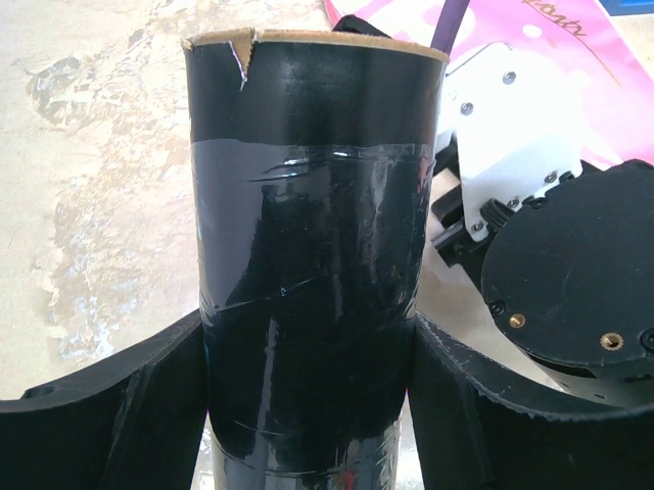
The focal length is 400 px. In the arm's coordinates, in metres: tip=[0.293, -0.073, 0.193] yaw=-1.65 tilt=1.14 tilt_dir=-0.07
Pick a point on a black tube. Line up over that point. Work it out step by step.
Black tube: pixel (314, 123)
Where the gripper would land: (311, 314)
Error right in the image: about 0.005 m
Error up in the image: about 0.026 m
Image right, in the arm's axes = (cos(yaw), sin(yaw)) = (cos(-1.65), sin(-1.65)) = (-0.079, -0.997)
Image up, in the arm's axes = (-sin(yaw), cos(yaw)) = (0.997, -0.079)
Move = error right * image right + error up * image up = 0.005 * (-0.079, -0.997) + 0.026 * (0.997, -0.079) = (0.026, -0.007) m
Goal = tip + move = (0.293, -0.073) + (0.026, -0.007) = (0.319, -0.080) m
Distance to move = sqrt(0.026^2 + (-0.007)^2) = 0.027 m
Lined up to begin with (within 0.02 m)? 0.027 >= 0.02, so no
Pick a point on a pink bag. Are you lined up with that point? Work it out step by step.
Pink bag: pixel (573, 33)
Where the gripper would land: (311, 314)
Error right in the image: about 0.235 m
Error up in the image: about 0.282 m
Image right, in the arm's axes = (cos(yaw), sin(yaw)) = (cos(-1.65), sin(-1.65)) = (-0.079, -0.997)
Image up, in the arm's axes = (-sin(yaw), cos(yaw)) = (0.997, -0.079)
Move = error right * image right + error up * image up = 0.235 * (-0.079, -0.997) + 0.282 * (0.997, -0.079) = (0.263, -0.257) m
Goal = tip + move = (0.293, -0.073) + (0.263, -0.257) = (0.556, -0.330) m
Distance to move = sqrt(0.263^2 + (-0.257)^2) = 0.368 m
Lined up (within 0.02 m)? 0.368 >= 0.02, so no
